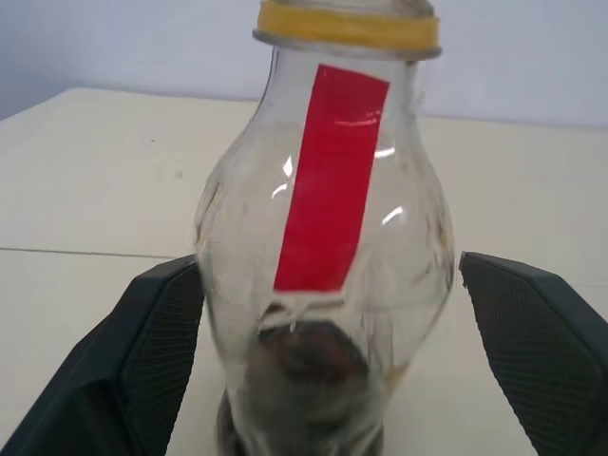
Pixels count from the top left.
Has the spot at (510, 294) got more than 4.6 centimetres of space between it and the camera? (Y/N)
Y
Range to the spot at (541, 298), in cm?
It's 7.0 centimetres away.
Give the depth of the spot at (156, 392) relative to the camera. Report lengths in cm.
Roughly 6.7 centimetres from the viewpoint.
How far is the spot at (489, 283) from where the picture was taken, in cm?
Around 8.8 centimetres.
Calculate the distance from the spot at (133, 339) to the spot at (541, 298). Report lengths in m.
Approximately 0.074 metres.
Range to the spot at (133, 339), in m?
0.062 metres or so.
